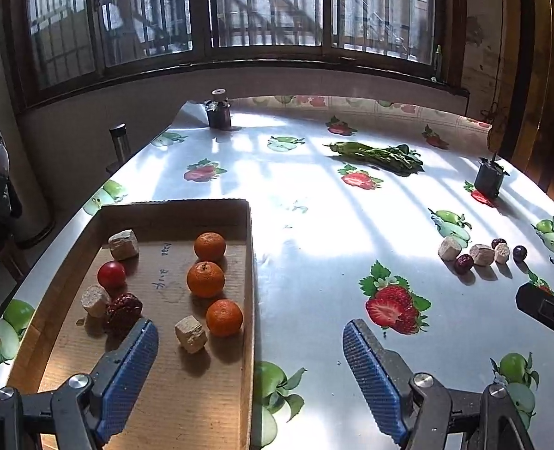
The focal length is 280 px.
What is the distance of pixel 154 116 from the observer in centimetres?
130.7

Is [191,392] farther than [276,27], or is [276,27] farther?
[276,27]

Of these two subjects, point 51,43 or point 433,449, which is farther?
point 51,43

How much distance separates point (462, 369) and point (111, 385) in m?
0.272

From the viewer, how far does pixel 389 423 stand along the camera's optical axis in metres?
0.064

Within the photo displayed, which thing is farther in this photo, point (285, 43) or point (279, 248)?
point (285, 43)

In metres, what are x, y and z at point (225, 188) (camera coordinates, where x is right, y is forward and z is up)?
(-0.079, 0.427, 0.056)

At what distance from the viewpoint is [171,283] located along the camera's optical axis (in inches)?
10.63

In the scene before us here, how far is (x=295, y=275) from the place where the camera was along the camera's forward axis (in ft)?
0.950

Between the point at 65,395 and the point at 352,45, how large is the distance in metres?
1.546

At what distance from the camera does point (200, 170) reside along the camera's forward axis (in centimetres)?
48.3

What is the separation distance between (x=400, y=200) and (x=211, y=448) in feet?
1.325

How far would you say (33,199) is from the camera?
53.80 inches

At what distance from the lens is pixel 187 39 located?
1199mm

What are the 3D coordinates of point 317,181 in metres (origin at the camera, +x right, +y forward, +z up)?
(0.065, 0.447, 0.070)

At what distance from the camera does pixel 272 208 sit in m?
0.385

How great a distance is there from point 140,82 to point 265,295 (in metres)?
1.396

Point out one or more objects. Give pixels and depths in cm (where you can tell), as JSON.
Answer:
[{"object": "red date", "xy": [123, 307], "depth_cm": 21.4}, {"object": "red tomato", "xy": [111, 274], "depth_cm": 24.7}, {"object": "table", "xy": [322, 248], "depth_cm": 32.3}, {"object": "shallow cardboard tray", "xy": [248, 285]}, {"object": "steel flask", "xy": [119, 144], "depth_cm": 103.5}]
